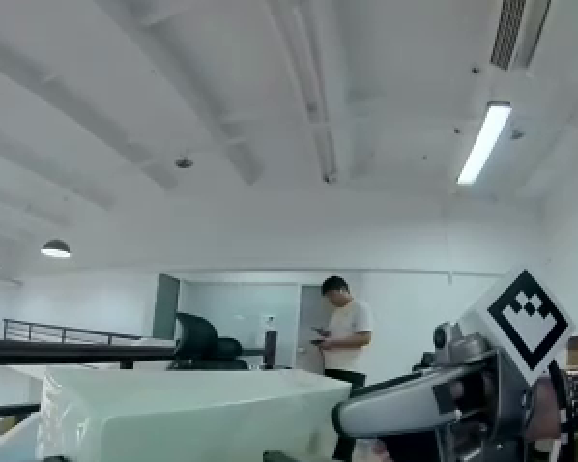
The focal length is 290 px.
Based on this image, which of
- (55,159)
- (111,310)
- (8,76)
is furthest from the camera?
(111,310)

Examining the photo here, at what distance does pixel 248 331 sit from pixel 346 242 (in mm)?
2652

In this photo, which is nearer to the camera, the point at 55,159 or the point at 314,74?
the point at 314,74

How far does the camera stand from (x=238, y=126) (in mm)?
3790

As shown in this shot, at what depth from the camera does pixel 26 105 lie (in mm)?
2643

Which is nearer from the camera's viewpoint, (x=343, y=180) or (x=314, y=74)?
(x=314, y=74)

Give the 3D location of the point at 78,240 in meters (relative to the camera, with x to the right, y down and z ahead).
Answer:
(-4.544, -0.022, 5.386)

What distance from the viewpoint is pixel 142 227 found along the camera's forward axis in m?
5.09

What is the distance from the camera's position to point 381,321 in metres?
3.87

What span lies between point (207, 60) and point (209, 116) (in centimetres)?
73.9

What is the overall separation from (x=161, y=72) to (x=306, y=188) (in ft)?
8.79

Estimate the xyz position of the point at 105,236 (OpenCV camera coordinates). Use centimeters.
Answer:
(-365.3, -5.1, 522.3)

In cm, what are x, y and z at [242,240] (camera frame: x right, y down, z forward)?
(-70.1, 13.7, 461.6)

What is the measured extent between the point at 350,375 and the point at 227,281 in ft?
12.67

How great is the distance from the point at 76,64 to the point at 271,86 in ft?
6.71

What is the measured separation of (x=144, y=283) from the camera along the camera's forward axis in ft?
15.73

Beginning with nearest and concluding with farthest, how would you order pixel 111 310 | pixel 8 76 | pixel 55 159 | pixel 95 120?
pixel 8 76, pixel 95 120, pixel 55 159, pixel 111 310

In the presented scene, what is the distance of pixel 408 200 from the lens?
14.276ft

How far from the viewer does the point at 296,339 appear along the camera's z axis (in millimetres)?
5501

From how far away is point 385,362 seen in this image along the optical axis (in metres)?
3.67

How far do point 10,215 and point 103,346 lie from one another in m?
5.92

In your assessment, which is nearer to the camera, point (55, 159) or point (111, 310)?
point (55, 159)

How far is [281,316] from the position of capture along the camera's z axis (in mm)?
5616
